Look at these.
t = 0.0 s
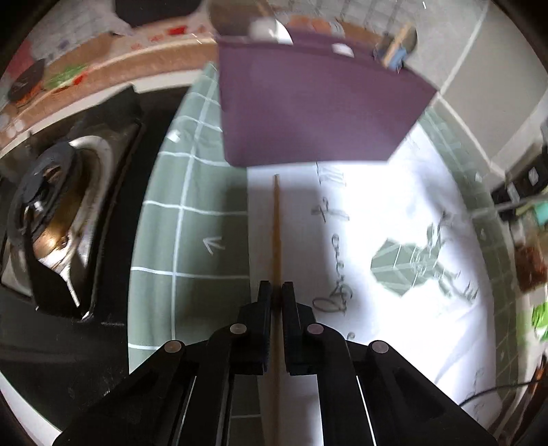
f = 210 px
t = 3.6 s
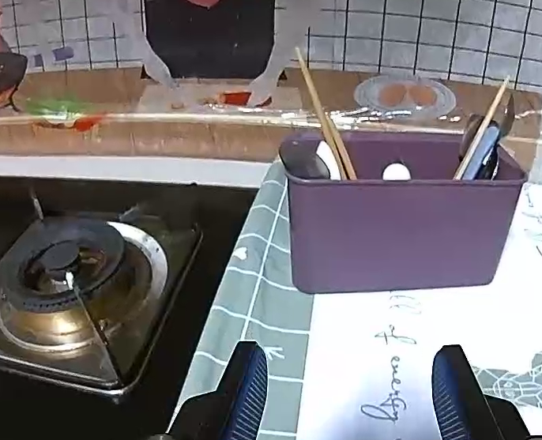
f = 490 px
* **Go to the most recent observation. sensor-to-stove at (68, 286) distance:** 37 cm
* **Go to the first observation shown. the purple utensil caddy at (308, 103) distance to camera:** 12 cm
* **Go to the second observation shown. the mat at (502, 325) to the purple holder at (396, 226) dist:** 12 cm
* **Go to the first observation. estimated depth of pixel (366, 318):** 13 cm
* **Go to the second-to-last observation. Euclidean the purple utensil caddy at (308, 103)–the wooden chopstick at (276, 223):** 9 cm
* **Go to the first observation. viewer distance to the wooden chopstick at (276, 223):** 15 cm
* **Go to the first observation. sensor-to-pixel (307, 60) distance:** 9 cm
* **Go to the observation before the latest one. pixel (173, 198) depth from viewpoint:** 14 cm
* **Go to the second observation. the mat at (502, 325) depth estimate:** 35 cm
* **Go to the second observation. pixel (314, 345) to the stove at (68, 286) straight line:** 20 cm
